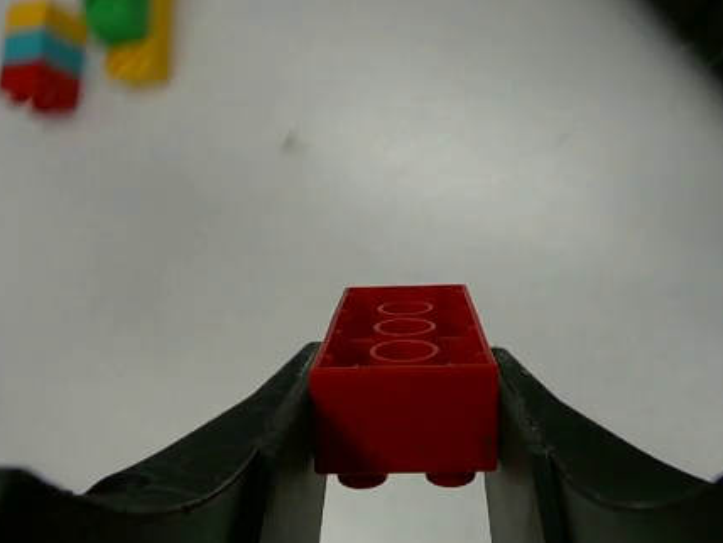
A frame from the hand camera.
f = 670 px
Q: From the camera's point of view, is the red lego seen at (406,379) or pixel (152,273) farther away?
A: pixel (152,273)
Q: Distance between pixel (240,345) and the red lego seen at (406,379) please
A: around 254 mm
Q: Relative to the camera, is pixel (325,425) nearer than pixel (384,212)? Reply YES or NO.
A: YES
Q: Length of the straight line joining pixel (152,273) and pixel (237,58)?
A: around 130 mm
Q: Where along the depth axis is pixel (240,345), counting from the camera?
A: around 354 mm
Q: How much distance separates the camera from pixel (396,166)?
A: around 333 mm
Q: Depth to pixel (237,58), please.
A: around 380 mm
